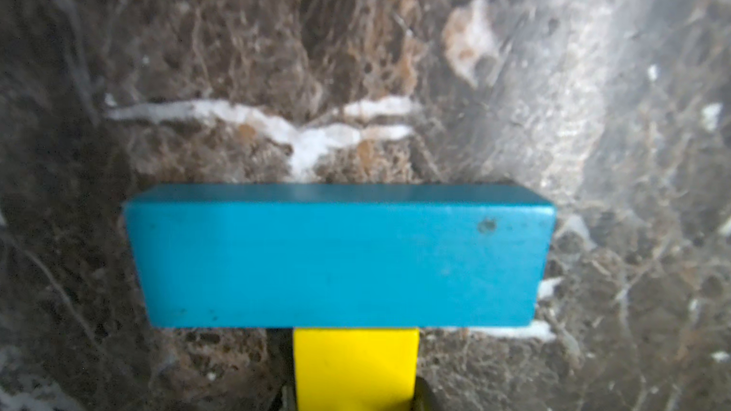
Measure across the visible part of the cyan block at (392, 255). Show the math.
Real size ≈ 8.9 cm
Edges: (134, 255), (546, 255)
Apparent size = 546 - 134 = 412 px
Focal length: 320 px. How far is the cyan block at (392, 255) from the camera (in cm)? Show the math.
Distance = focal length * real size / apparent size = 320 * 8.9 / 412 = 6.9 cm
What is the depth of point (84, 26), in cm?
6.8
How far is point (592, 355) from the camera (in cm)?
9.6
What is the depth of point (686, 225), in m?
0.083
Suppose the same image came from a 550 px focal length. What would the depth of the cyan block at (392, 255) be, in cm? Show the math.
Distance = focal length * real size / apparent size = 550 * 8.9 / 412 = 11.9 cm
